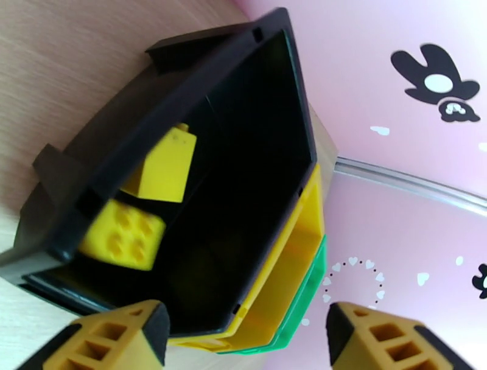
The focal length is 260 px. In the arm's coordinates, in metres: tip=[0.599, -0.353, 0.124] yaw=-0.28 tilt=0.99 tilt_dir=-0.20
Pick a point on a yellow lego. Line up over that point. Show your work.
Yellow lego: pixel (124, 237)
Going straight down, the gripper lands at: (133, 247)
Gap right in the picture ≈ -0.003 m
Gap up in the picture ≈ 0.008 m
Picture right, in the arm's axes = (cos(yaw), sin(yaw)) = (cos(-0.28), sin(-0.28)) = (0.961, -0.276)
Picture up, in the arm's axes = (-sin(yaw), cos(yaw)) = (0.276, 0.961)
Move = gap right × picture right + gap up × picture up = -0.003 × (0.961, -0.276) + 0.008 × (0.276, 0.961) = (-0.001, 0.009) m
New position = tip + move = (0.599, -0.353) + (-0.001, 0.009) = (0.598, -0.344) m
Distance to move = √((-0.001)² + 0.009²) = 0.009 m
Lined up to begin with (within 0.02 m)? 0.009 < 0.02, so yes
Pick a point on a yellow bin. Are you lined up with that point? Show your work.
Yellow bin: pixel (255, 322)
Going straight down, the gripper lands at: (133, 247)
Gap right in the picture ≈ 0.089 m
Gap up in the picture ≈ -0.138 m
Picture right, in the arm's axes = (cos(yaw), sin(yaw)) = (cos(-0.28), sin(-0.28)) = (0.961, -0.276)
Picture up, in the arm's axes = (-sin(yaw), cos(yaw)) = (0.276, 0.961)
Move = gap right × picture right + gap up × picture up = 0.089 × (0.961, -0.276) + (-0.138) × (0.276, 0.961) = (0.047, -0.157) m
New position = tip + move = (0.599, -0.353) + (0.047, -0.157) = (0.646, -0.510) m
Distance to move = √(0.047² + (-0.157)²) = 0.164 m
Lined up (within 0.02 m)? 0.164 ≥ 0.02, so no
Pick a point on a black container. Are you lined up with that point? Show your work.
Black container: pixel (244, 178)
Going straight down, the gripper lands at: (133, 247)
Gap right in the picture ≈ 0.095 m
Gap up in the picture ≈ 0.013 m
Picture right, in the arm's axes = (cos(yaw), sin(yaw)) = (cos(-0.28), sin(-0.28)) = (0.961, -0.276)
Picture up, in the arm's axes = (-sin(yaw), cos(yaw)) = (0.276, 0.961)
Move = gap right × picture right + gap up × picture up = 0.095 × (0.961, -0.276) + 0.013 × (0.276, 0.961) = (0.095, -0.014) m
New position = tip + move = (0.599, -0.353) + (0.095, -0.014) = (0.694, -0.367) m
Distance to move = √(0.095² + (-0.014)²) = 0.096 m
Lined up (within 0.02 m)? 0.096 ≥ 0.02, so no
